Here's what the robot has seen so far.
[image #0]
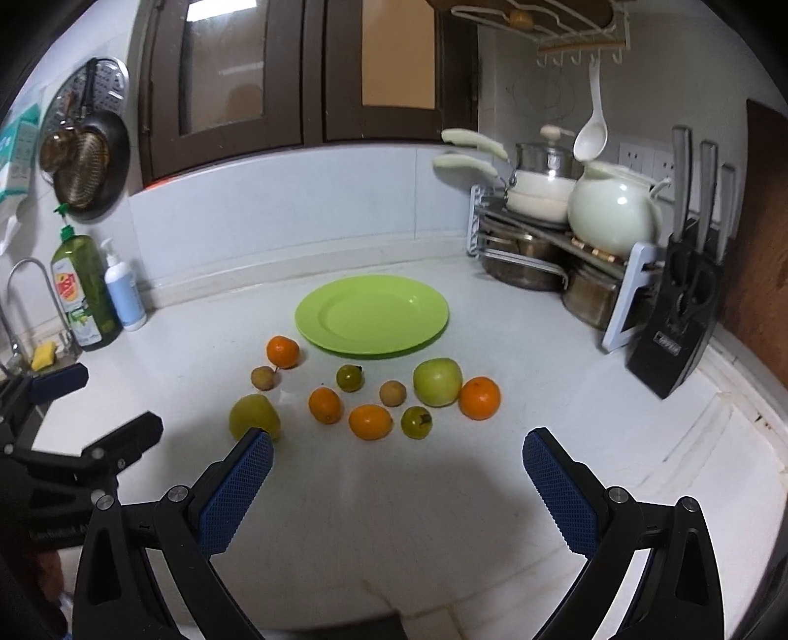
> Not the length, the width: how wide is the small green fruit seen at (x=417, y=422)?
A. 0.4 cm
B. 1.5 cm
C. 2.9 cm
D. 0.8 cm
C
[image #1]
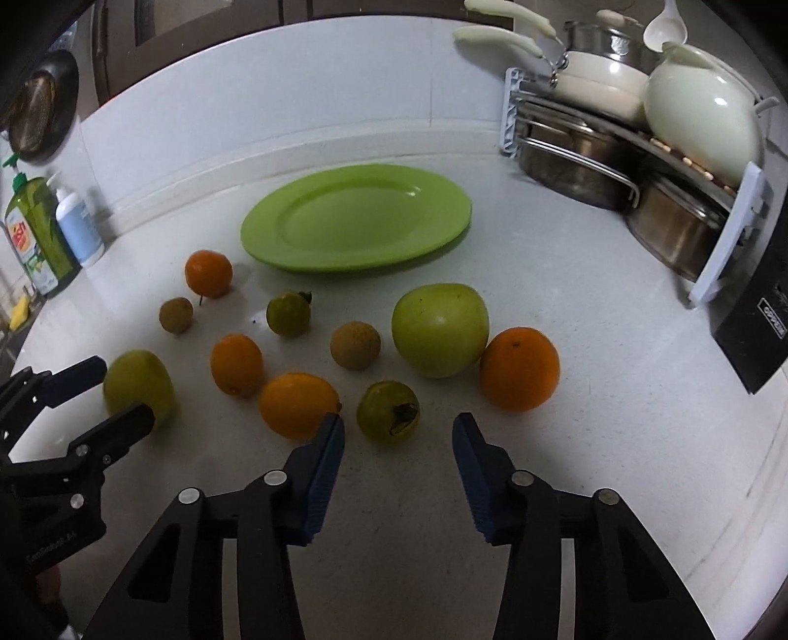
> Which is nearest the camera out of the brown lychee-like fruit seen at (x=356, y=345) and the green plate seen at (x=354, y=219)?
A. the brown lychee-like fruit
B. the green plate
A
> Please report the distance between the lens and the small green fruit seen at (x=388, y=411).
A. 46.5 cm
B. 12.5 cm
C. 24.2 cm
B
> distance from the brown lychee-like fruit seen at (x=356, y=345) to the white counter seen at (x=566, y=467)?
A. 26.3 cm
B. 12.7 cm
B
